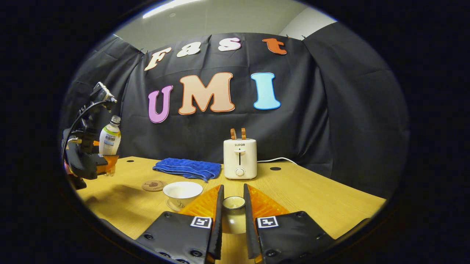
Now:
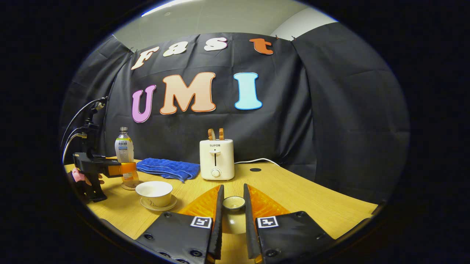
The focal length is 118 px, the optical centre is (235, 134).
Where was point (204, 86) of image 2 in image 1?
[222, 86]
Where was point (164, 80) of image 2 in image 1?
[181, 80]
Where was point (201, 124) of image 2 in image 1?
[221, 123]
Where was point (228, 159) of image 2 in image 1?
[252, 158]
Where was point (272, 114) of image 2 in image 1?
[291, 114]
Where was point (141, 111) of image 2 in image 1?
[158, 112]
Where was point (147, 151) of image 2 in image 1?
[165, 151]
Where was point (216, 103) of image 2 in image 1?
[235, 103]
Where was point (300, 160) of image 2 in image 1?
[317, 159]
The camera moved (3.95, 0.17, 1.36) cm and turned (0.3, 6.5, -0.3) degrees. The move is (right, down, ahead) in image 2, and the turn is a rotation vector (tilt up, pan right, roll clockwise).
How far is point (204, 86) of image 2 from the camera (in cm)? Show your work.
In image 1: (222, 86)
Lens distortion: too large to triangulate
Depth ≈ 73.0 cm
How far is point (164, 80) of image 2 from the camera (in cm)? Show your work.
In image 1: (181, 80)
Lens distortion: too large to triangulate
Depth ≈ 68.6 cm
